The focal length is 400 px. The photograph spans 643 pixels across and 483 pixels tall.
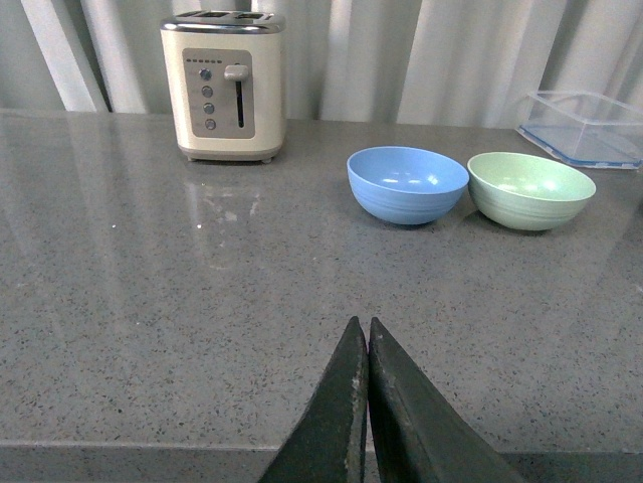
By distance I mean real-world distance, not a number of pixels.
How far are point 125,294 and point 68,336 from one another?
53mm

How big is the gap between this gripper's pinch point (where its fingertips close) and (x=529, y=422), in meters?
0.21

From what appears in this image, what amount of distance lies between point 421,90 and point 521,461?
668 millimetres

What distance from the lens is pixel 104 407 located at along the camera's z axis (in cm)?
24.2

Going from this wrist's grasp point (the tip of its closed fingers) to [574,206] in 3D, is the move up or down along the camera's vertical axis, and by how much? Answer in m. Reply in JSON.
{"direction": "up", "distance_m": 0.062}

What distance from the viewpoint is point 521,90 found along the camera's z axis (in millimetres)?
746

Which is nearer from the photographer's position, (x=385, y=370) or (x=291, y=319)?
(x=385, y=370)

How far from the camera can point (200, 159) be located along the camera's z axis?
22.98 inches

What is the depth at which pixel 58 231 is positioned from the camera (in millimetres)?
408

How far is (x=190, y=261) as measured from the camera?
37.5cm

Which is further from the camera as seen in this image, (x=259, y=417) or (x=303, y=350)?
(x=303, y=350)

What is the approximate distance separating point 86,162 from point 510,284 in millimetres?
568

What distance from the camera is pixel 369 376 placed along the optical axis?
0.08m

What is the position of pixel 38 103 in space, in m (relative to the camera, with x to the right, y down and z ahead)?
(-0.565, -0.288, 0.794)

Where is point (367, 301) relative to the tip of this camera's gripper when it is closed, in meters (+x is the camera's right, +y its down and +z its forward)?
(0.029, 0.024, 0.234)

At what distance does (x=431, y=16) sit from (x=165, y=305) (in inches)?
25.36

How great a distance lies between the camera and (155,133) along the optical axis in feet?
2.25

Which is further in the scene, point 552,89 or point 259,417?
point 552,89

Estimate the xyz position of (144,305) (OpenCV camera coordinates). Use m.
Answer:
(-0.142, 0.046, 0.319)

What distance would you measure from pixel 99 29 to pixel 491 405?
82.9 centimetres

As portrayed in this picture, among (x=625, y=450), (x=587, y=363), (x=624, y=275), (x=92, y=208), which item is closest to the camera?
(x=625, y=450)

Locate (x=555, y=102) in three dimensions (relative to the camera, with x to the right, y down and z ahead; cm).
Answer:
(44.2, -27.4, 75.1)

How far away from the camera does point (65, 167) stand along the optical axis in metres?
0.55

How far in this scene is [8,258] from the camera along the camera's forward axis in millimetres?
366

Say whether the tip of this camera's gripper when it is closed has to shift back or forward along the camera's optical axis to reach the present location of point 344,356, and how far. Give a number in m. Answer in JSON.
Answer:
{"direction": "back", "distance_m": 0.020}

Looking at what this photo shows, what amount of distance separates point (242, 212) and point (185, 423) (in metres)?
0.26

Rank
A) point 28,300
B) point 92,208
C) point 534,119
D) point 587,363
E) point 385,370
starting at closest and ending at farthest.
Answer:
1. point 385,370
2. point 587,363
3. point 28,300
4. point 92,208
5. point 534,119
